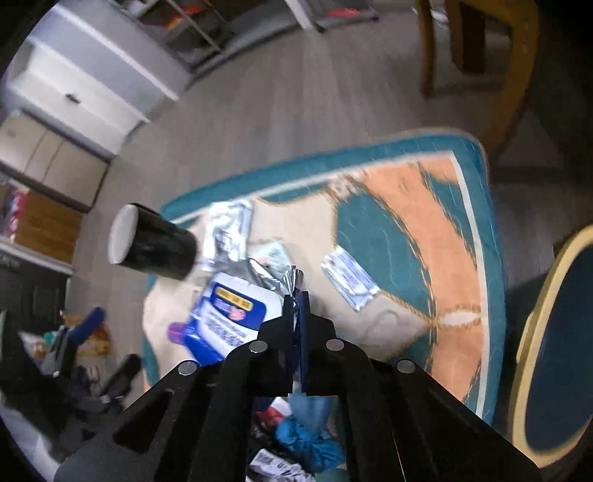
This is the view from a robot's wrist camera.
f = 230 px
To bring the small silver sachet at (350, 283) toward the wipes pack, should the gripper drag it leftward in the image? Yes
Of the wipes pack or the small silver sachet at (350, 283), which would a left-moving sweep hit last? The wipes pack
